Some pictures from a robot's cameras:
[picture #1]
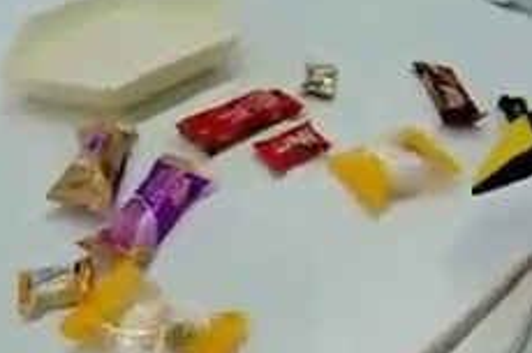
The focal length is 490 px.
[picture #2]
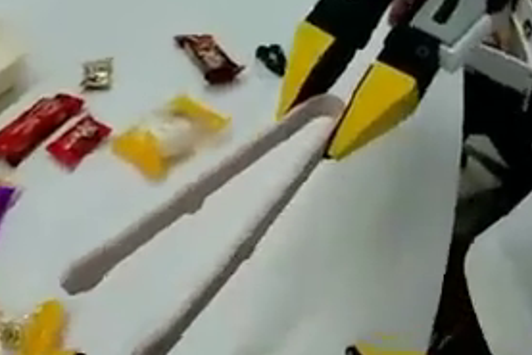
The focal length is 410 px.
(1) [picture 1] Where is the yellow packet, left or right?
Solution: right
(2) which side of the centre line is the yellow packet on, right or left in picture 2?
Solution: left
